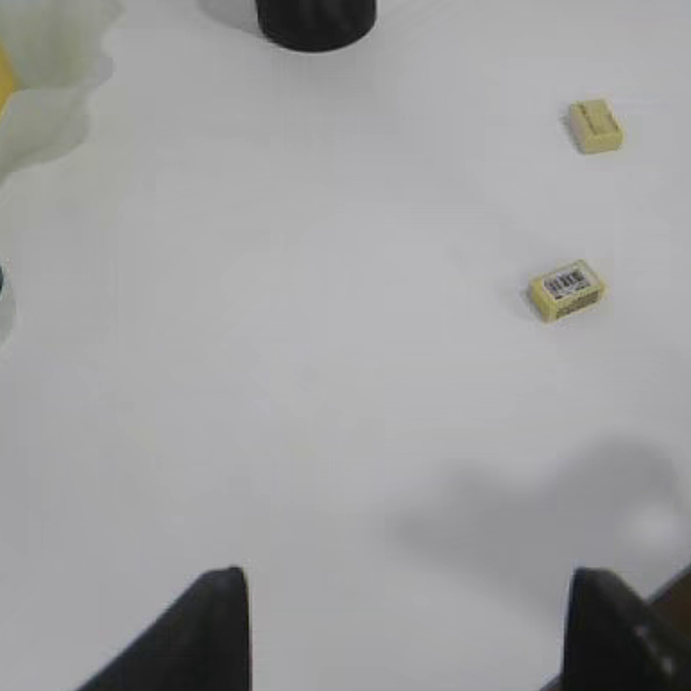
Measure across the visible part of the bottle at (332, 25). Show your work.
True size ~ 6.8 cm
Edges: (262, 25), (371, 25)
Size in pixels = 371 - 262 = 109 px
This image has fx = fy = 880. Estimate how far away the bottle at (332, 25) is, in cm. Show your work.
Distance from the camera = focal length * true size / size in pixels = 880 * 6.8 / 109 = 54.9 cm
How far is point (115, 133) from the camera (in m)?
0.51
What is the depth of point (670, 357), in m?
0.42
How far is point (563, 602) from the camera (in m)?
0.35
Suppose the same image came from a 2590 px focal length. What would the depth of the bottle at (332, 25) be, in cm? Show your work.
Distance from the camera = focal length * true size / size in pixels = 2590 * 6.8 / 109 = 161.6 cm
